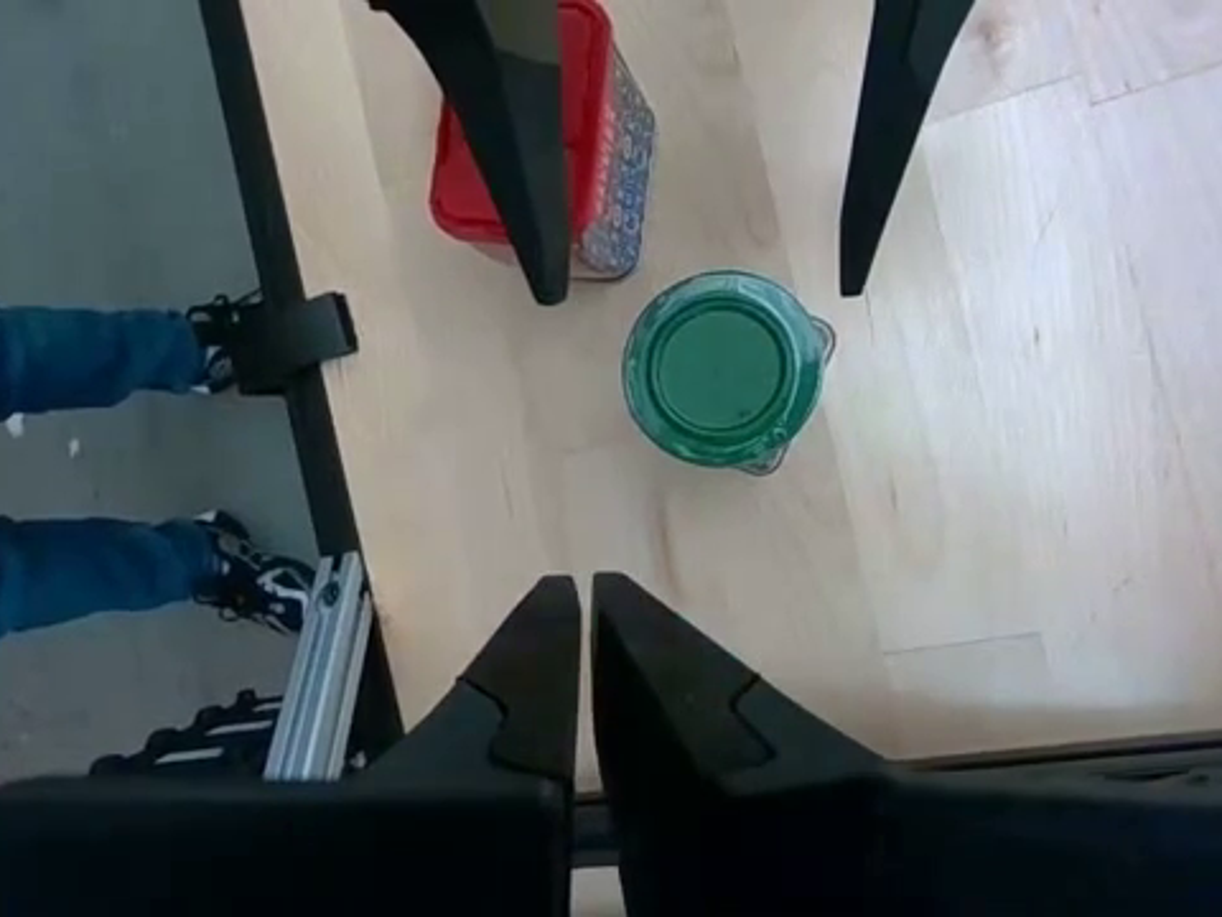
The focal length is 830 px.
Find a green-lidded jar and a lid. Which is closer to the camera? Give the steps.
Green-lidded jar: at (731, 347), depth ≈ 18.5 cm
Lid: at (459, 199), depth ≈ 23.3 cm
Depths: 18.5 < 23.3
Answer: green-lidded jar
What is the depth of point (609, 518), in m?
0.305
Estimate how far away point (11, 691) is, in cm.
151.2
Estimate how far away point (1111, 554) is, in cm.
25.3
